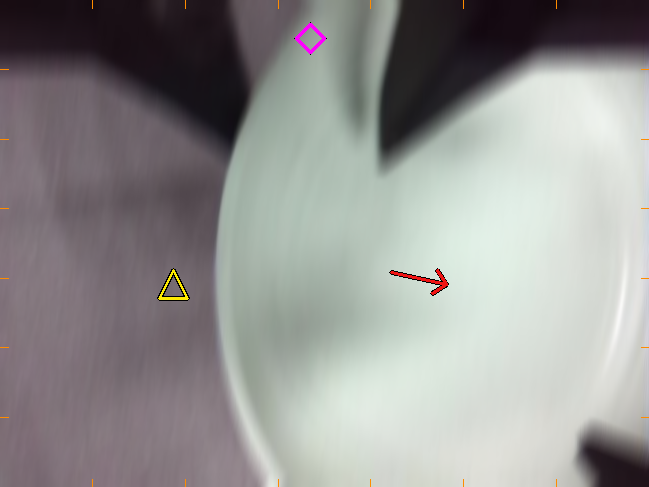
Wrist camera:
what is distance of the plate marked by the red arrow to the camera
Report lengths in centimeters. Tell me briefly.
16.3 cm.
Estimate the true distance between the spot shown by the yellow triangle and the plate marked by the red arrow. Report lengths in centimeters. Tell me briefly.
Just about 17.6 cm.
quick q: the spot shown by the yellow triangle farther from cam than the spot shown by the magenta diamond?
yes
